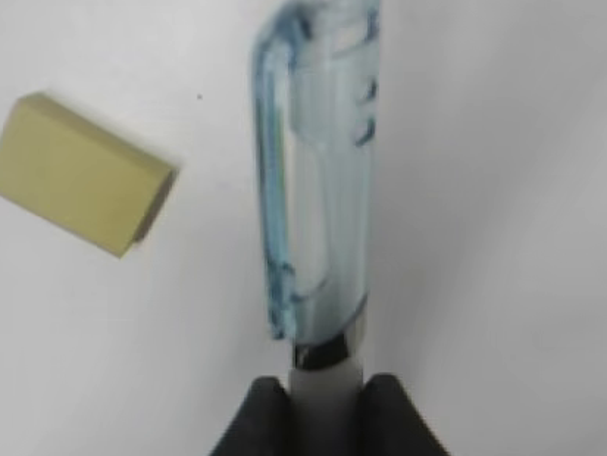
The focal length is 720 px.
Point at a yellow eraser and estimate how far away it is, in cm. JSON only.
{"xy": [59, 166], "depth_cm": 14.3}
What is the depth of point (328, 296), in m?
0.089
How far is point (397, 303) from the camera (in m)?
0.167
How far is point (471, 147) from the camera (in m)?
0.152
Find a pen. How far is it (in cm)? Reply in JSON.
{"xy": [327, 243], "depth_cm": 8.5}
